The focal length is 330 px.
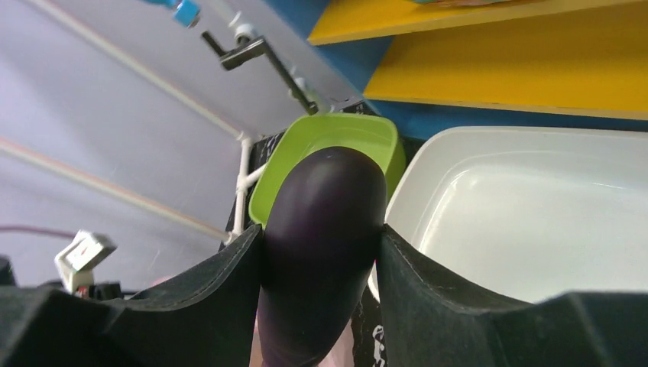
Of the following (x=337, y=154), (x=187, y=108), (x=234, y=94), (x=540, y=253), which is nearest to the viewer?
(x=337, y=154)

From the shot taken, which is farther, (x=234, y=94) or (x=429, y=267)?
(x=234, y=94)

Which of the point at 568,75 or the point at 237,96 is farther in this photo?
the point at 237,96

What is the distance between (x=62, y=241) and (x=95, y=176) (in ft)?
0.532

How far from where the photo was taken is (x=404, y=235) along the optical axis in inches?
20.09

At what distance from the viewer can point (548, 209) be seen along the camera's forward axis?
1.354ft

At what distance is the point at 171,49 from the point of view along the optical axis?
0.797m

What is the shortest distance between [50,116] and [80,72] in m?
0.132

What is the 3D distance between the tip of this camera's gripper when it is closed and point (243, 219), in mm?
796

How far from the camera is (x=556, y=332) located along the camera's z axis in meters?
0.035

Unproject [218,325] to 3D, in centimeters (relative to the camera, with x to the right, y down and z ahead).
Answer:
(-2.4, 3.1, 7.4)

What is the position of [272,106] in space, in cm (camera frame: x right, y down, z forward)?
(-14.5, -22.3, 91.9)

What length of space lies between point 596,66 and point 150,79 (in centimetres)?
95.2

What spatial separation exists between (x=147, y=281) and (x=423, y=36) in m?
0.843

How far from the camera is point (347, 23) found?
1.305ft

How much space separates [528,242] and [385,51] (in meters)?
0.360

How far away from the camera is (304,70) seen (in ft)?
2.510

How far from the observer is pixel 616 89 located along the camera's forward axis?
0.942ft

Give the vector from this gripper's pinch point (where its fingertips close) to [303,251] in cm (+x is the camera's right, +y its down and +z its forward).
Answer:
(-0.6, 0.5, -2.7)

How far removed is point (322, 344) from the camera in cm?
14.0

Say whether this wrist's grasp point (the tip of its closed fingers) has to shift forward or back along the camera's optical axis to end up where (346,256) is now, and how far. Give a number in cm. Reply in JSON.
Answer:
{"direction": "back", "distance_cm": 2.4}

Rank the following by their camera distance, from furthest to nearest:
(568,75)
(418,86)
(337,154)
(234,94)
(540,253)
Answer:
1. (234,94)
2. (418,86)
3. (540,253)
4. (568,75)
5. (337,154)

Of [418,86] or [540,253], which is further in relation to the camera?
[418,86]

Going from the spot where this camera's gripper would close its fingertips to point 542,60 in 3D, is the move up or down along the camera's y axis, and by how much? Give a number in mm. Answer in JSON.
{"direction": "up", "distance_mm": 152}

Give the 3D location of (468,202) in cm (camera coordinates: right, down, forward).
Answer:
(21.2, 2.4, 48.9)

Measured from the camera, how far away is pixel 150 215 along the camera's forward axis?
87.4 centimetres

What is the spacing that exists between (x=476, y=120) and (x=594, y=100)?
22.1 cm
